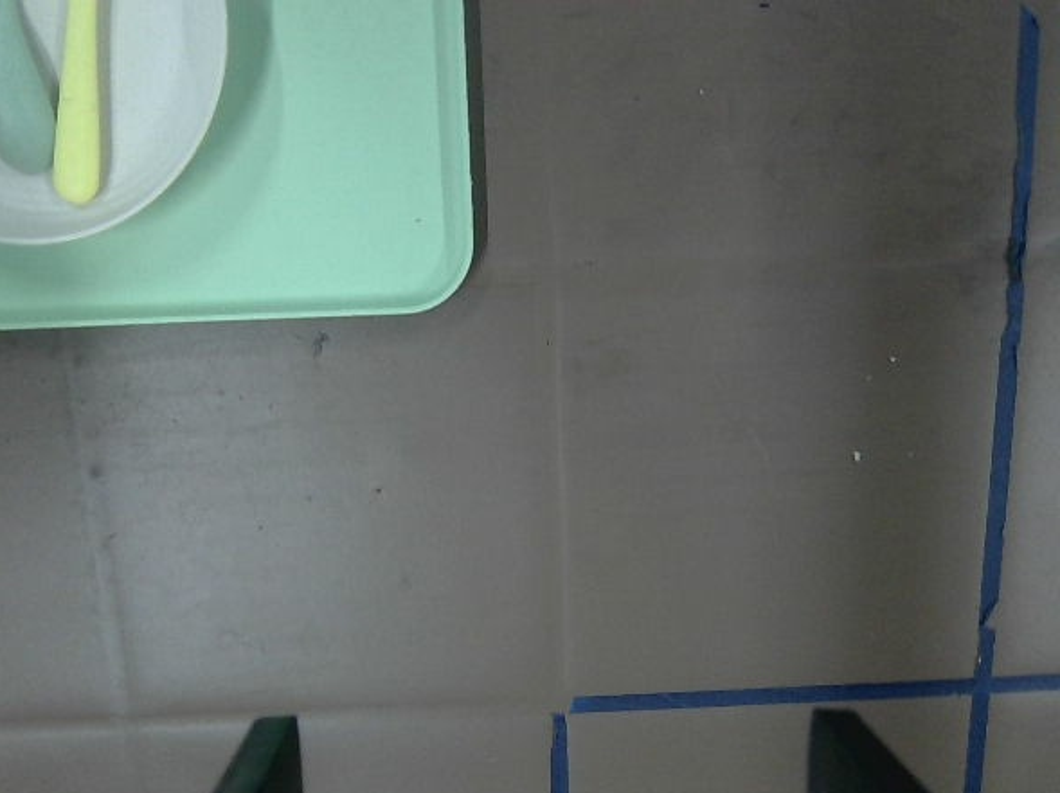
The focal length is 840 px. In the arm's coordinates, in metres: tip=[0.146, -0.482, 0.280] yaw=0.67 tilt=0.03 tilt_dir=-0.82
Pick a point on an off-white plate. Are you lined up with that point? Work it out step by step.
Off-white plate: pixel (166, 45)
Spot straight below the gripper: (513, 471)
Gap right in the image: about -0.158 m
Gap up in the image: about 0.211 m
Image right, in the arm's axes = (cos(yaw), sin(yaw)) = (cos(0.67), sin(0.67)) = (0.784, 0.621)
Image up, in the arm's axes = (-sin(yaw), cos(yaw)) = (-0.621, 0.784)
Move = gap right * image right + gap up * image up = -0.158 * (0.784, 0.621) + 0.211 * (-0.621, 0.784) = (-0.255, 0.067) m
Goal = tip + move = (0.146, -0.482) + (-0.255, 0.067) = (-0.109, -0.415) m
Length of the move = sqrt((-0.255)^2 + 0.067^2) = 0.264 m
Lined up (within 0.02 m)? 0.264 >= 0.02, so no
